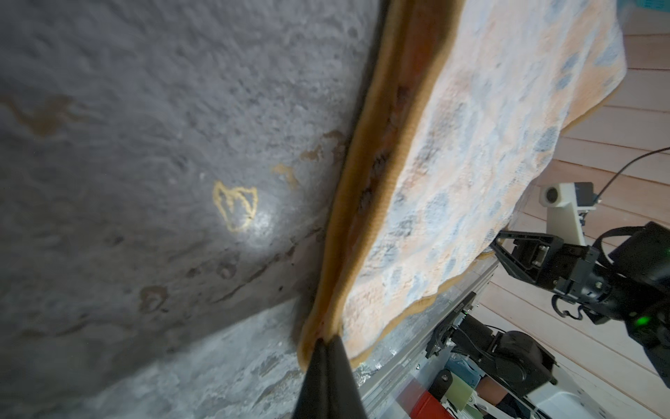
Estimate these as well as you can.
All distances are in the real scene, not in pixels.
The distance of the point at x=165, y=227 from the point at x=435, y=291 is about 9.7 in.
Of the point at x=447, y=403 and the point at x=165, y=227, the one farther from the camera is the point at x=447, y=403.
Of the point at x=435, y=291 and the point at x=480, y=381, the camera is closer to the point at x=435, y=291.
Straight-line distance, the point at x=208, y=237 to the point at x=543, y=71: 8.1 in.
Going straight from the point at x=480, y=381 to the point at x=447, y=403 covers 5.6 in.
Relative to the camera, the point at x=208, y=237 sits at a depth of 2.8 in.
